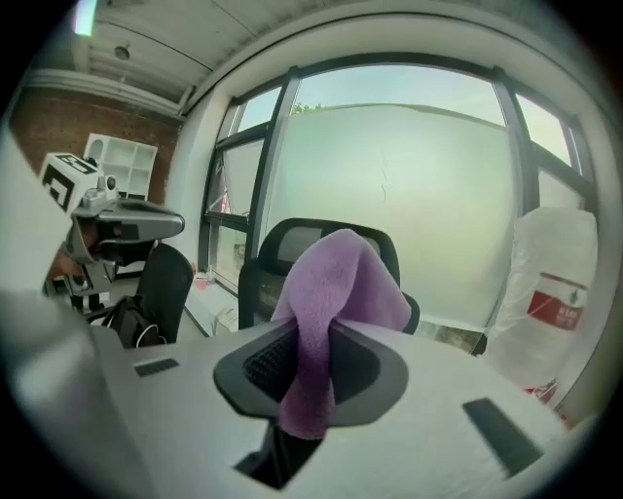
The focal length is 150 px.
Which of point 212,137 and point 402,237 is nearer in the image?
point 402,237

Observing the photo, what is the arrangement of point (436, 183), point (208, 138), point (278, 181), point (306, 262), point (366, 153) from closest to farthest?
point (306, 262) < point (436, 183) < point (366, 153) < point (278, 181) < point (208, 138)

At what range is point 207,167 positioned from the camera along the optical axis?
1.37m

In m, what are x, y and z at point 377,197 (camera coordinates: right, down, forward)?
(0.360, -0.271, 0.764)

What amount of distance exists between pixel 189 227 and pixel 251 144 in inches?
44.55

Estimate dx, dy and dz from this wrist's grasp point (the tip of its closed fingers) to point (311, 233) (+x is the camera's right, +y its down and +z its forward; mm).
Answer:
(2, -89, 319)

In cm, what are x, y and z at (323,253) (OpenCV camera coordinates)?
(0.8, 0.6, 10.8)

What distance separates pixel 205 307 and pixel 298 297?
1.39 m

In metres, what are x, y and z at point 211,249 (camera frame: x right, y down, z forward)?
(-1.255, 0.051, 1.621)

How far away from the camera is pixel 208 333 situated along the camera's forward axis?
1.06m

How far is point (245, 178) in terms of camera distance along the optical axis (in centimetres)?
131.7

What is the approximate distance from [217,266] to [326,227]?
1.85 m

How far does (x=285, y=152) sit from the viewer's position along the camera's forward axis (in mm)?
1025

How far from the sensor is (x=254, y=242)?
3.550ft

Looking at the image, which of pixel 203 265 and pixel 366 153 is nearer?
pixel 366 153

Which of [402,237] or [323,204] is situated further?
[323,204]

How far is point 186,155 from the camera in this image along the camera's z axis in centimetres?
112.8

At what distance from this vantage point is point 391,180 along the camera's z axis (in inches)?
28.27

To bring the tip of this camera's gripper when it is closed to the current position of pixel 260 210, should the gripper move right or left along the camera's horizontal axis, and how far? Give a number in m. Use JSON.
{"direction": "left", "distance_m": 0.388}

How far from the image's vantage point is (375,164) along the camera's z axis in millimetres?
750

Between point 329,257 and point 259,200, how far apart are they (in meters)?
1.06

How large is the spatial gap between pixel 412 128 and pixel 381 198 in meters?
0.48

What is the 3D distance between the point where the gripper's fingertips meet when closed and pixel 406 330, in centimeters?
38.6

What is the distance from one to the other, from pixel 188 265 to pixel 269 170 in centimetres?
88.5

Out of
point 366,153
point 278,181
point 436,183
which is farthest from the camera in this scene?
point 278,181

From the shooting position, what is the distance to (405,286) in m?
0.72

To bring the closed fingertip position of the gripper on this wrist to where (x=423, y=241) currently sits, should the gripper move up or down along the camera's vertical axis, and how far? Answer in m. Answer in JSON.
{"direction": "up", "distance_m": 0.077}
